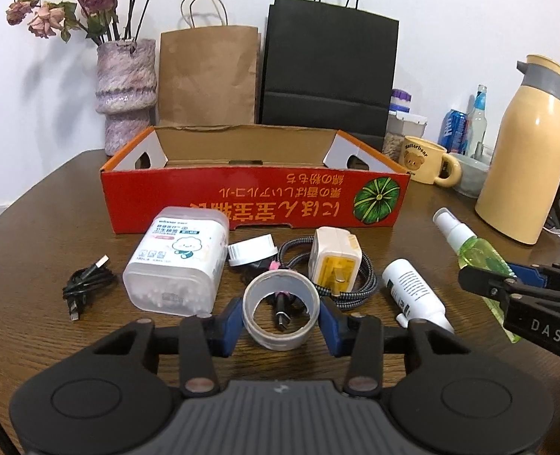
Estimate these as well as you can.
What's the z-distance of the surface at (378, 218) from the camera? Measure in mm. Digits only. 322
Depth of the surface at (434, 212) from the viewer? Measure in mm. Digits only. 395
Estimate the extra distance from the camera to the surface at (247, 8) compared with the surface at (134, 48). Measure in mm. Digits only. 87
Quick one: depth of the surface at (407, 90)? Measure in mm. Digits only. 612
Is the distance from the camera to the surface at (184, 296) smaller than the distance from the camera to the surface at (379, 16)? yes
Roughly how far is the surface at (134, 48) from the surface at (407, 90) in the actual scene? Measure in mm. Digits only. 644
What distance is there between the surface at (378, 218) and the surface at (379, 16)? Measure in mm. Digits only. 435
